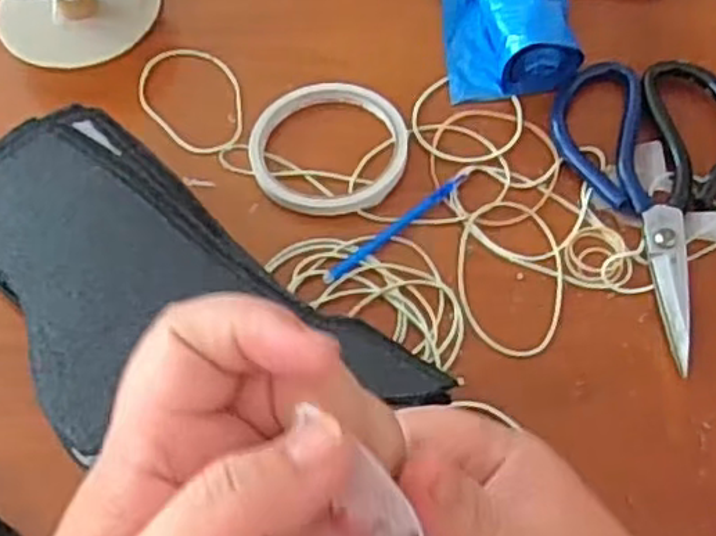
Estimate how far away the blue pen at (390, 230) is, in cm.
46.7
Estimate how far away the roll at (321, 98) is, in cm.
49.0
